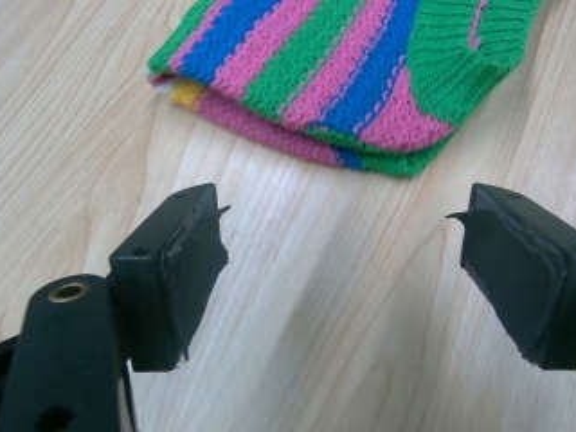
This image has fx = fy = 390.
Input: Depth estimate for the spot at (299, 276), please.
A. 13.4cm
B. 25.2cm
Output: A
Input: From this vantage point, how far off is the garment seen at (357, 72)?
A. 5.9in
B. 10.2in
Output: A
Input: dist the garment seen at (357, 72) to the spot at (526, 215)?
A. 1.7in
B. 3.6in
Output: B
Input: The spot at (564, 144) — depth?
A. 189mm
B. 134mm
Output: B
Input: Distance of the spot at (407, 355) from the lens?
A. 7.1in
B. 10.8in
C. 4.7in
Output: C
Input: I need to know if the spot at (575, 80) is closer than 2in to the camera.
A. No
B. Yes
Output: A
